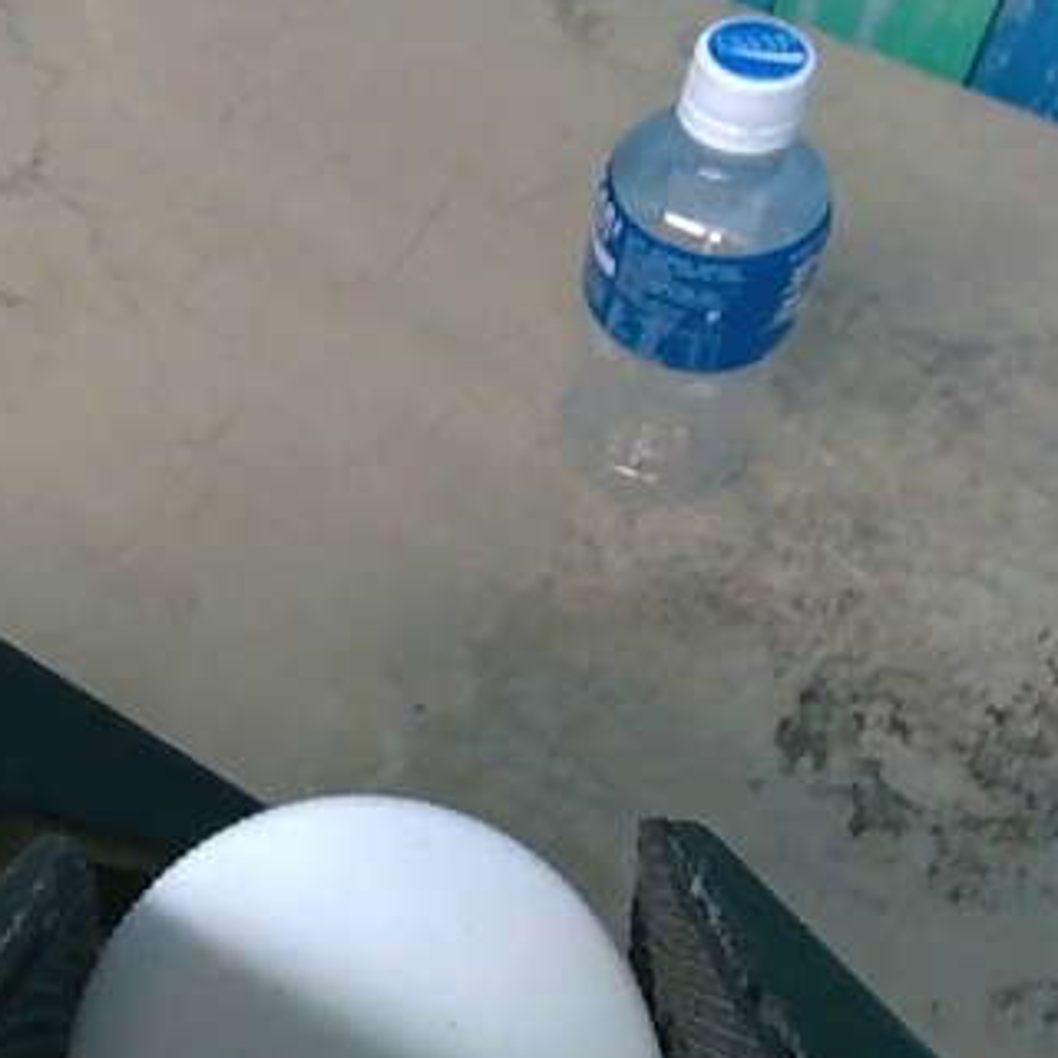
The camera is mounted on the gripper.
From what you can see, is the blue-label bottle at x=705, y=262 too wide to fit between fingers opened to 0.1 m? (Y/N)
N
right or left: where does the white bottle cap at x=358, y=1046 have to go to get to the blue-label bottle at x=705, y=262?
right
In the photo, compared with the white bottle cap at x=358, y=1046, is the blue-label bottle at x=705, y=262 down or up?
up
The blue-label bottle at x=705, y=262 is fixed. To meet it, should the white bottle cap at x=358, y=1046 go farther from the camera or closer to the camera? Reply with one of those two words.
farther
